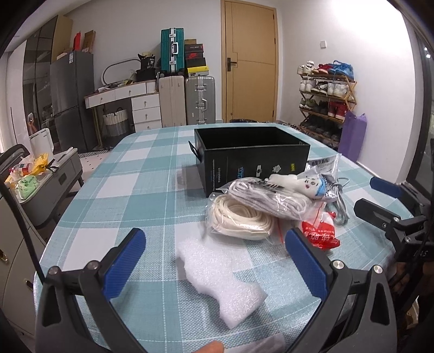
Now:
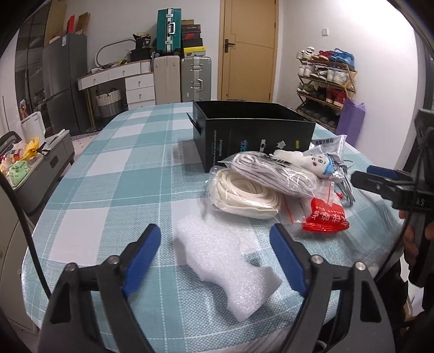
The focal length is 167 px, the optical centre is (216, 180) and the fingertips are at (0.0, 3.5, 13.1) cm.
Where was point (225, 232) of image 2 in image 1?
[219, 252]
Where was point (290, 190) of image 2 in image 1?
[280, 213]
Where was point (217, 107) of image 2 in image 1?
[217, 135]
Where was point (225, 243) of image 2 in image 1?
[218, 262]
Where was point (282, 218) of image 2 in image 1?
[274, 239]
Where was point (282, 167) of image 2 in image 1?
[273, 193]
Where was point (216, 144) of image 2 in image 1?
[215, 172]
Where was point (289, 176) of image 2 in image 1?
[279, 201]
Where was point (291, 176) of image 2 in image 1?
[281, 201]
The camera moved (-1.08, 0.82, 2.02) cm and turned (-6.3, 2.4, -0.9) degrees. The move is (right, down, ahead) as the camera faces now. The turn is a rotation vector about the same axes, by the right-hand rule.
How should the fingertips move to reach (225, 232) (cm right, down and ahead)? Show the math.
In image 1: (219, 252)
Lens distortion: small
Corrected for the turn = (219, 252) rotated by (6.3, -2.4, 0.9) degrees = (211, 231)
Parallax in x = 211 - 225 = -14 px
Pixels from centre = 211 - 216 = -5 px
Depth = (focal length · move right - pixels from centre · move ahead) / parallax = (167 · (-1.08) - (-5) · 2.02) / (-14) = (-180.36 - (-10.1)) / (-14) = -170.26 / (-14) = 12.2 cm
Right of the camera = (x - centre x) · depth / focal length = (225 - 216) · 12.2 / 167 = 0.7 cm
Down from the camera = (y - centre y) · depth / focal length = (232 - 180) · 12.2 / 167 = 3.8 cm
Offset = (right, down, depth) - fingertips = (0.7, 3.8, 12.2) - (0.0, 3.5, 13.1) = (0.7, 0.3, -0.9) cm
Would the fingertips close on that exact spot? yes
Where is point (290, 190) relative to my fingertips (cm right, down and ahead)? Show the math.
In image 1: (280, 213)
Lens distortion: small
Corrected for the turn = (280, 213) rotated by (6.3, -2.4, 0.9) degrees = (271, 195)
Parallax in x = 271 - 290 = -19 px
Pixels from centre = 271 - 216 = 55 px
Depth = (focal length · move right - pixels from centre · move ahead) / parallax = (167 · (-1.08) - 55 · 2.02) / (-19) = (-180.36 - 111.1) / (-19) = -291.46 / (-19) = 15.3 cm
Right of the camera ≈ 7.3 cm
Down from the camera ≈ 0.9 cm
Offset = (right, down, depth) - fingertips = (7.3, 0.9, 15.3) - (0.0, 3.5, 13.1) = (7.3, -2.6, 2.2) cm
Would the fingertips close on that exact spot? no
